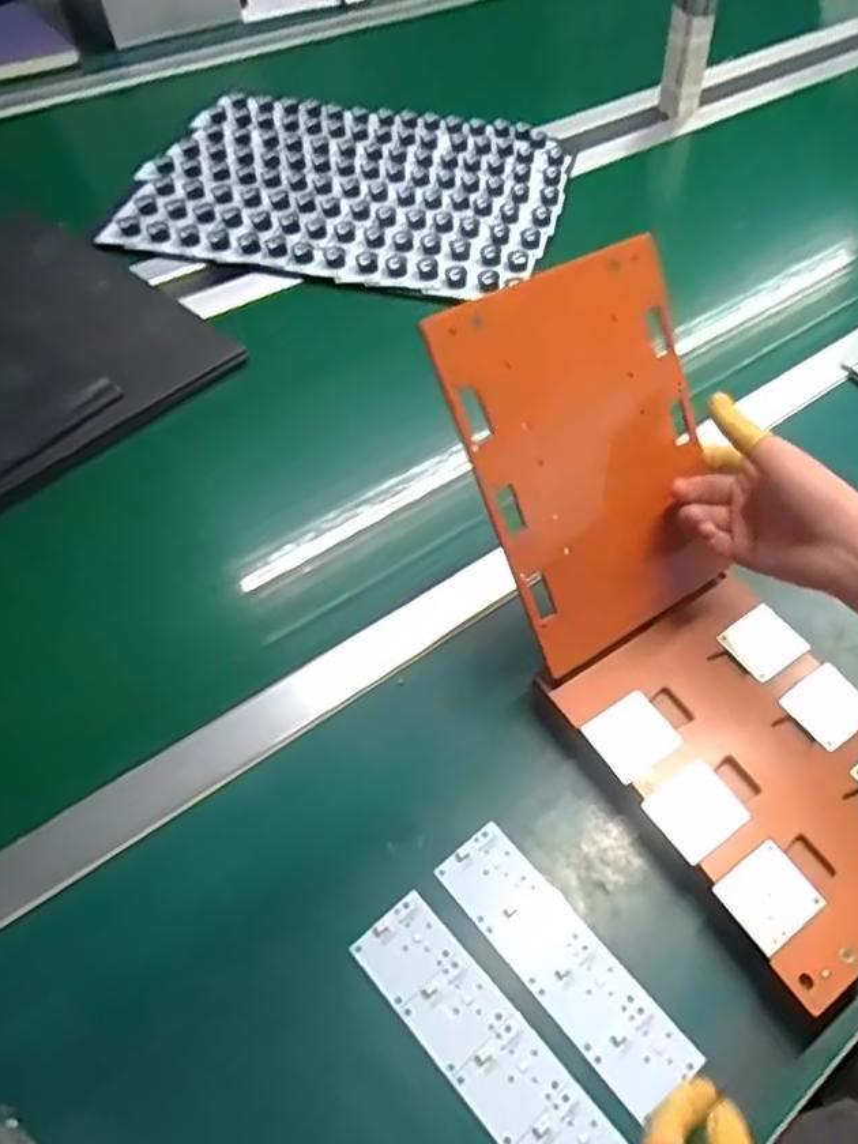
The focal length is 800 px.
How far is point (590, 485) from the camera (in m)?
0.489
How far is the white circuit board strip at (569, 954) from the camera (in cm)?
46.0
